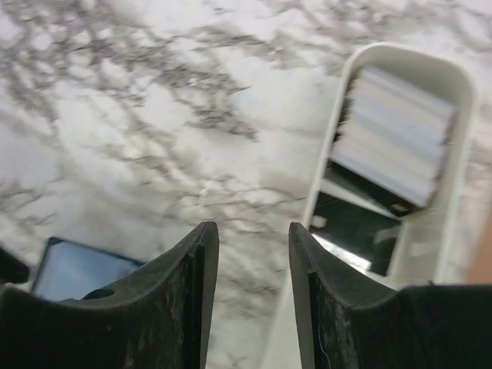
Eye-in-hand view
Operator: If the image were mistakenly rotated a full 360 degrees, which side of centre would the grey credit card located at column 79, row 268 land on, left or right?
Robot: left
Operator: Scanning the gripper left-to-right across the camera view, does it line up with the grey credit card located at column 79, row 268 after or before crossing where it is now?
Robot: before
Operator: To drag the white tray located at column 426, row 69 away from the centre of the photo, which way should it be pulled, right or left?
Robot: right
